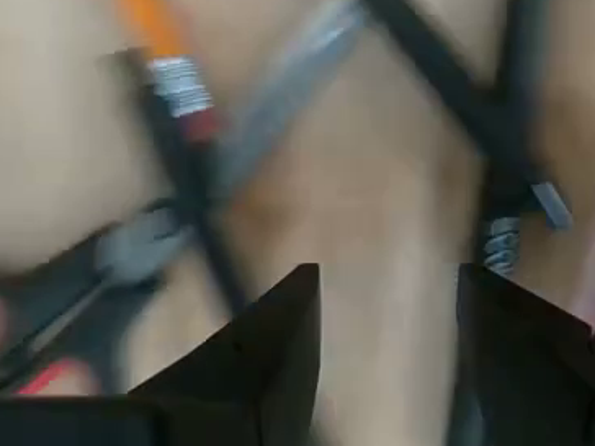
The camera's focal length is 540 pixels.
Prompt: Report the depth value at the black pen at pixel [509, 110]. No need to be exact.
Response: 5 inches

Prompt: What's the sideways correction so the jaws line up with the black pen at pixel [509, 110]? No need to be exact.
Response: Right 1 inch

